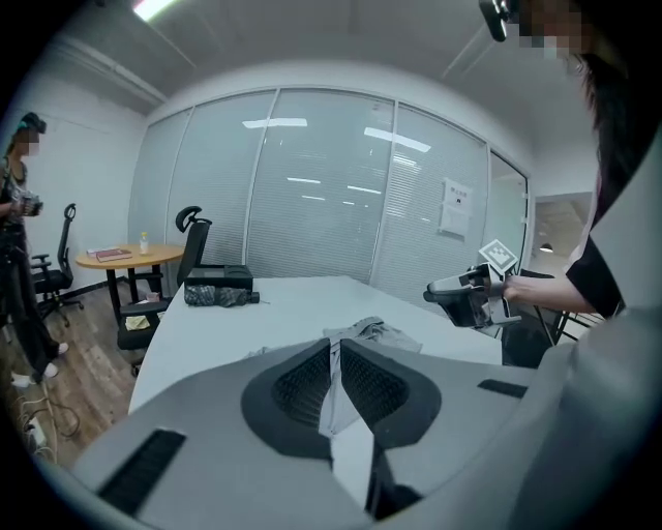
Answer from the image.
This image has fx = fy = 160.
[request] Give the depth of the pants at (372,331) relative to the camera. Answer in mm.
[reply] That's 446 millimeters.
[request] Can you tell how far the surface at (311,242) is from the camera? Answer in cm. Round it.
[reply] Depth: 121 centimeters.
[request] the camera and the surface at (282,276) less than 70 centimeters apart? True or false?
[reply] false
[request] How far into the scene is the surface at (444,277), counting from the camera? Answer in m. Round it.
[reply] Its depth is about 1.25 meters.
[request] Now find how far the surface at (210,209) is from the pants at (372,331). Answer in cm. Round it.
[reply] I'd say 156 centimeters.
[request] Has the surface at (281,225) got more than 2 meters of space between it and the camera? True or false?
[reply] false
